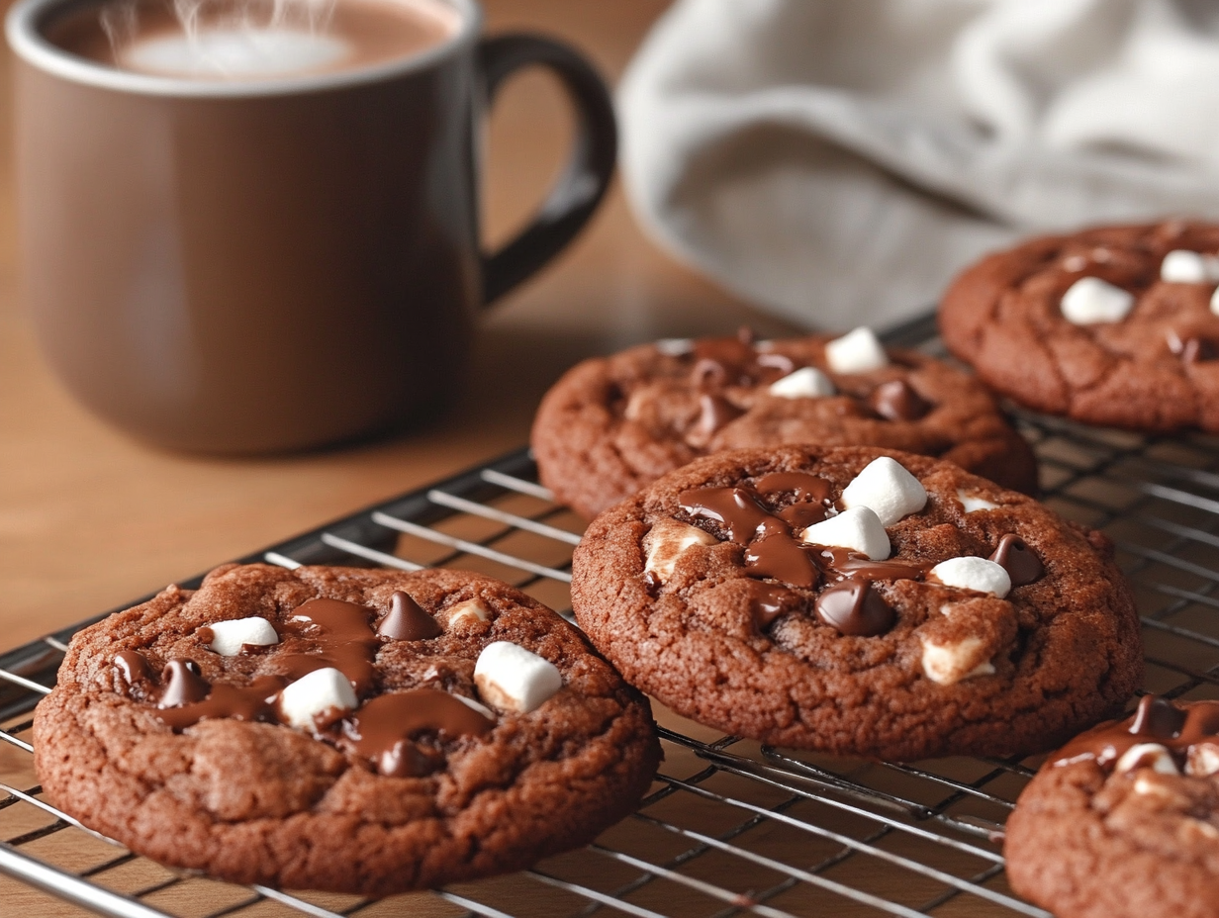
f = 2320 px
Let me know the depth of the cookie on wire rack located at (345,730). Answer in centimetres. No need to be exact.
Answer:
The cookie on wire rack located at (345,730) sits about 31 centimetres away.
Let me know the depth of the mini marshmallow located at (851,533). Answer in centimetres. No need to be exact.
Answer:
The mini marshmallow located at (851,533) sits about 33 centimetres away.
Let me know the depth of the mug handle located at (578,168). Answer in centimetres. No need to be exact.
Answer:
The mug handle located at (578,168) sits about 49 centimetres away.
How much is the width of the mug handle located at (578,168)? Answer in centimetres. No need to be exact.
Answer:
It measures about 3 centimetres.
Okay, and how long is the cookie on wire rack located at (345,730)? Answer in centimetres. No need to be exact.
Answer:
8 centimetres.
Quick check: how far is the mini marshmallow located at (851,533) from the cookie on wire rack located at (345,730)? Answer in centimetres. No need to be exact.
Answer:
~8 centimetres
